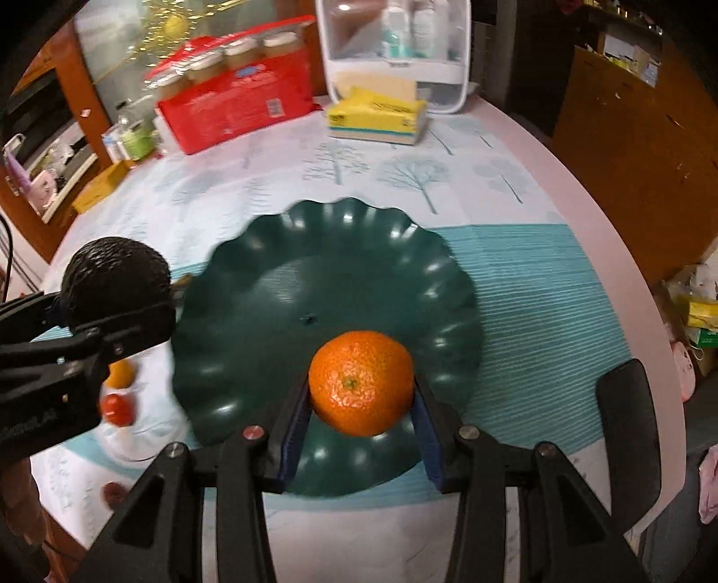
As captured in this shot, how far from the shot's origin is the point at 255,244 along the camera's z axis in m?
0.24

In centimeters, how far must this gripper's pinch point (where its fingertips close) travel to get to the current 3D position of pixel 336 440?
6.0

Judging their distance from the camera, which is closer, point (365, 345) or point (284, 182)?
point (365, 345)

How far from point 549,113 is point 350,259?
2.71 meters

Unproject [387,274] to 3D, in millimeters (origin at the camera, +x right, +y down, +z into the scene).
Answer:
(22, -28, 220)

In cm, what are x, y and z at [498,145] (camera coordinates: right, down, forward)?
(22.1, -26.2, 34.0)

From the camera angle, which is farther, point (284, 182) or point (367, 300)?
point (284, 182)

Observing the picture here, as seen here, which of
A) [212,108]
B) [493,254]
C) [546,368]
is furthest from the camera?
[212,108]

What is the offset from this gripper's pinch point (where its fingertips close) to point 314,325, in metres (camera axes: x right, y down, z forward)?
(-0.036, -0.024, 0.075)

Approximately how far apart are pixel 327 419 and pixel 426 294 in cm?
13.3

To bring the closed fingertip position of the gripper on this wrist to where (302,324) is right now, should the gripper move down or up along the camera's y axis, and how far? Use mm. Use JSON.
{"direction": "up", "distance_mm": 25}

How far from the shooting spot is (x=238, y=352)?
0.654ft

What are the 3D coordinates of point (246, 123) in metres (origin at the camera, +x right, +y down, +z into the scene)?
(-0.215, -0.351, 0.399)

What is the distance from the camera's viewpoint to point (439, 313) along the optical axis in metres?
0.19

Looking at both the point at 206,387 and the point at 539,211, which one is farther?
the point at 539,211

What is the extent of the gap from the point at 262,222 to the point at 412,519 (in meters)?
0.27

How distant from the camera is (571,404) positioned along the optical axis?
0.523ft

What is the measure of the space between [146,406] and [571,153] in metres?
2.28

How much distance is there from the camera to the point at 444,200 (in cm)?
27.3

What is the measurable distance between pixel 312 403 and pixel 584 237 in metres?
0.34

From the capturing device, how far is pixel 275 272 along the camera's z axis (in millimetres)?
233

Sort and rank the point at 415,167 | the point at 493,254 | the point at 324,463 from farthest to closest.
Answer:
the point at 415,167, the point at 493,254, the point at 324,463

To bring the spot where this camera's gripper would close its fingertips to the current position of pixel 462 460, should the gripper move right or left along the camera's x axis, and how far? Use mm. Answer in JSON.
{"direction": "right", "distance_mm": 28}

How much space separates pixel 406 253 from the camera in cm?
22.1

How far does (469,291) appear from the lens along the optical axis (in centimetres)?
18.4

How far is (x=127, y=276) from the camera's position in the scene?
8.6 cm

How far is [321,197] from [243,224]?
9.3 centimetres
